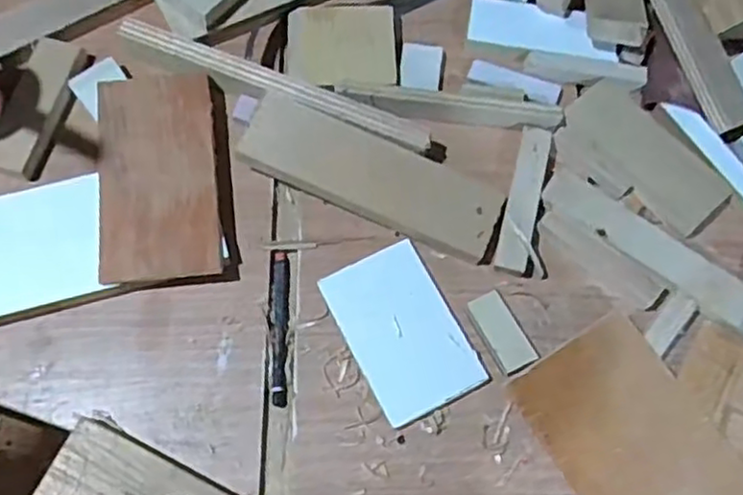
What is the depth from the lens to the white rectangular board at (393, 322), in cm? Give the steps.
Opposite edges: (363, 257), (443, 406)
Real span parallel to the image plane ≈ 12.5 cm
Apparent span = √((443 - 363)² + (406 - 257)²) = 169 px
Focal length ≈ 690 px
Depth = focal length · real span / apparent span = 690 · 12.5 / 169 = 51.0 cm
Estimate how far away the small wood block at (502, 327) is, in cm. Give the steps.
Opposite edges: (479, 296), (523, 368)
Real span parallel to the image plane ≈ 6.3 cm
Apparent span = √((523 - 479)² + (368 - 296)²) = 84 px
Depth = focal length · real span / apparent span = 690 · 6.3 / 84 = 51.8 cm
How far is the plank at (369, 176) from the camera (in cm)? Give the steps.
Opposite edges: (249, 123), (493, 231)
Real span parallel to the image plane ≈ 20.5 cm
Apparent span = √((493 - 249)² + (231 - 123)²) = 267 px
Depth = focal length · real span / apparent span = 690 · 20.5 / 267 = 53.0 cm
